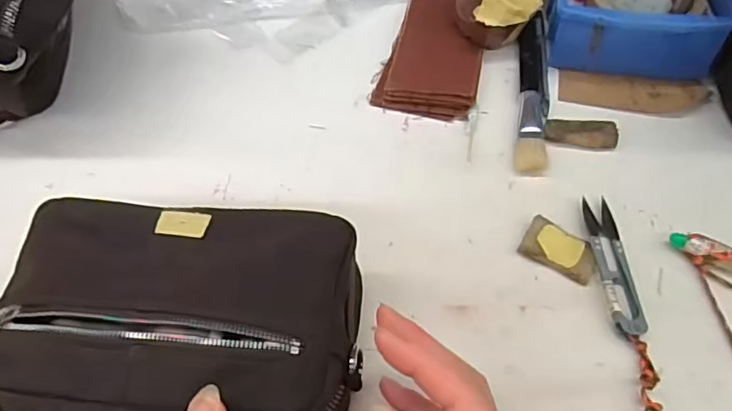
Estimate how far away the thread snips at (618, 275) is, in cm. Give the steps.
Endpoints: (585, 197), (628, 337)
Real size ≈ 9.3 cm
Size in the image = √((628 − 585)² + (337 − 197)²) = 146 px
Focal length ≈ 580 px
Distance from the camera = focal length × real size ÷ size in the image = 580 × 9.3 ÷ 146 = 36.9 cm
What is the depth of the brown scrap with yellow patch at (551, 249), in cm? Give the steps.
Endpoints: (525, 232), (595, 269)
Real size ≈ 5.1 cm
Size in the image = √((595 − 525)² + (269 − 232)²) = 79 px
Distance from the camera = focal length × real size ÷ size in the image = 580 × 5.1 ÷ 79 = 37.4 cm
